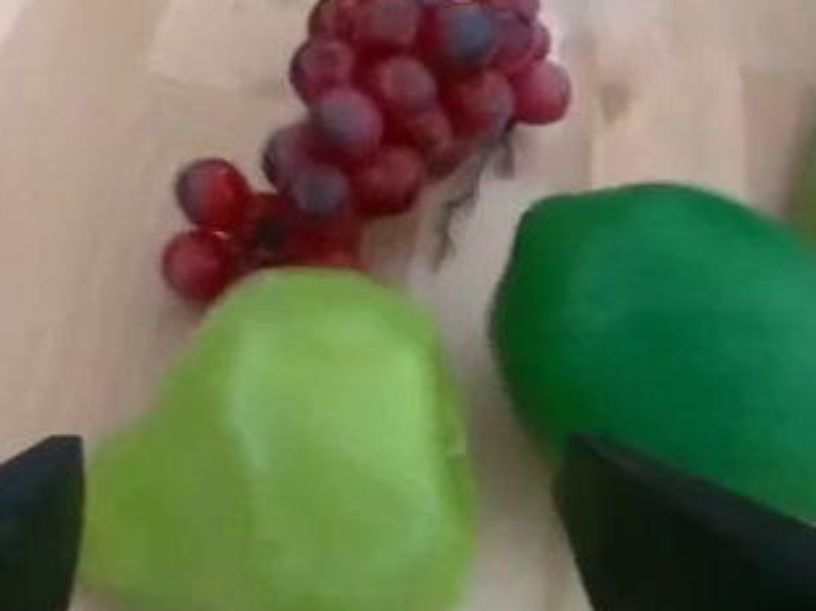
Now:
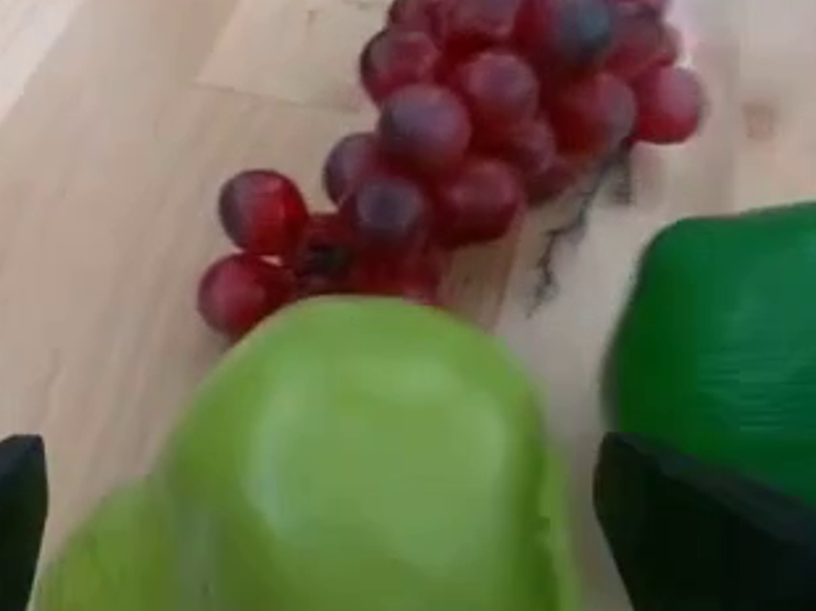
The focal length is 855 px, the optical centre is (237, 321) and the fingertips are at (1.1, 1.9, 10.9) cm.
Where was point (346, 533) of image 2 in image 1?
[309, 461]
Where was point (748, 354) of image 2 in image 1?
[593, 306]
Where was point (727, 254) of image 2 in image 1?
[579, 227]
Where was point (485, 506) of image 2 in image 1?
[409, 429]
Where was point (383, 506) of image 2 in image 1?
[336, 437]
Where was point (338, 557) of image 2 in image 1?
[304, 478]
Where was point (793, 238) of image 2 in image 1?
[627, 213]
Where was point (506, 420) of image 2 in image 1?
[423, 368]
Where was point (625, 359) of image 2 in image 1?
[503, 311]
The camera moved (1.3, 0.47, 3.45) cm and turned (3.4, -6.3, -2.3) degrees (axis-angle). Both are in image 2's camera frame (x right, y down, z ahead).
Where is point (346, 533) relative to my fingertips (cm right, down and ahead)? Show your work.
Same point in image 1: (309, 461)
Lens distortion: small
With the camera's turn undone = (309, 461) rotated by (-3.4, 6.3, 2.3) degrees = (399, 521)
Parallax in x = 399 − 346 = 53 px
Pixels from centre = 399 − 237 = 162 px
Depth = (focal length × move right − pixels from centre × move ahead) ÷ parallax = (855 × 1.3 − 162 × 3.45) ÷ 53 = (1111.5 − 558.9) ÷ 53 = 552.6 ÷ 53 = 10.4 cm
Right of the camera = (x − centre x) × depth ÷ focal length = (346 − 237) × 10.4 ÷ 855 = 1.3 cm
Down from the camera = (y − centre y) × depth ÷ focal length = (533 − 321) × 10.4 ÷ 855 = 2.6 cm
Offset = (right, down, depth) − fingertips = (1.3, 2.6, 10.4) − (1.1, 1.9, 10.9) = (0.2, 0.7, -0.5) cm
Would the fingertips close on that exact spot? yes
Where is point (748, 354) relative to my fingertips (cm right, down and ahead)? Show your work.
Same point in image 1: (593, 306)
Lens distortion: small
With the camera's turn undone = (593, 306) rotated by (-3.4, 6.3, 2.3) degrees = (709, 374)
Parallax in x = 709 − 748 = -39 px
Pixels from centre = 709 − 237 = 472 px
Depth = (focal length × move right − pixels from centre × move ahead) ÷ parallax = (855 × 1.3 − 472 × 3.45) ÷ (-39) = (1111.5 − 1628.4) ÷ (-39) = -516.9 ÷ (-39) = 13.3 cm
Right of the camera = (x − centre x) × depth ÷ focal length = (748 − 237) × 13.3 ÷ 855 = 7.9 cm
Down from the camera = (y − centre y) × depth ÷ focal length = (354 − 321) × 13.3 ÷ 855 = 0.5 cm
Offset = (right, down, depth) − fingertips = (7.9, 0.5, 13.3) − (1.1, 1.9, 10.9) = (6.8, -1.4, 2.4) cm
Would the fingertips close on that exact spot? no
